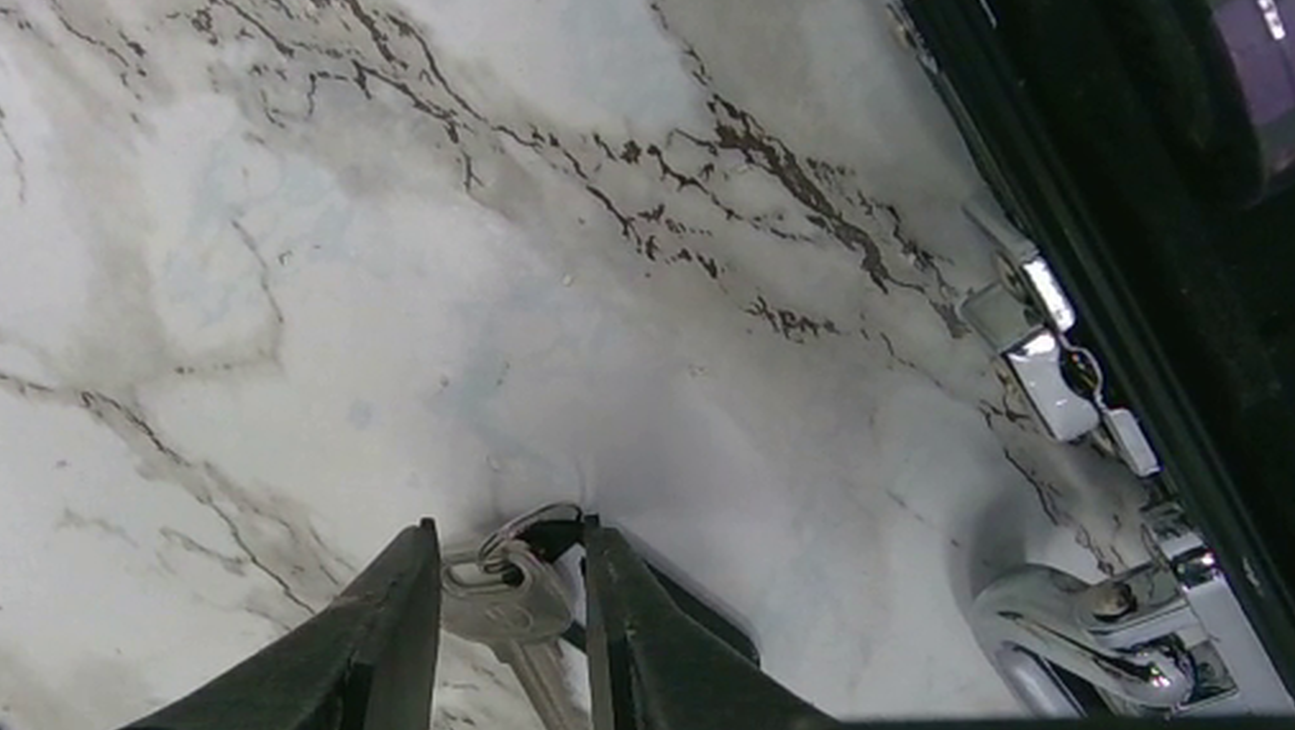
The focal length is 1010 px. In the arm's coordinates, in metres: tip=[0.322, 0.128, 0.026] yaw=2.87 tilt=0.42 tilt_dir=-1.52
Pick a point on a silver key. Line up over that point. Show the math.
Silver key: pixel (523, 613)
Going straight down, the gripper lands at: (524, 504)
Offset right in the image: about 0.000 m
Offset up in the image: about -0.019 m
Image right, in the arm's axes = (cos(yaw), sin(yaw)) = (cos(2.87), sin(2.87)) = (-0.963, 0.268)
Image up, in the arm's axes = (-sin(yaw), cos(yaw)) = (-0.268, -0.963)
Move = offset right * image right + offset up * image up = 0.000 * (-0.963, 0.268) + (-0.019) * (-0.268, -0.963) = (0.005, 0.018) m
Goal = tip + move = (0.322, 0.128) + (0.005, 0.018) = (0.327, 0.146) m
Distance to move = sqrt(0.005^2 + 0.018^2) = 0.019 m
Already lined up (within 0.02 m)? 0.019 < 0.02, so yes
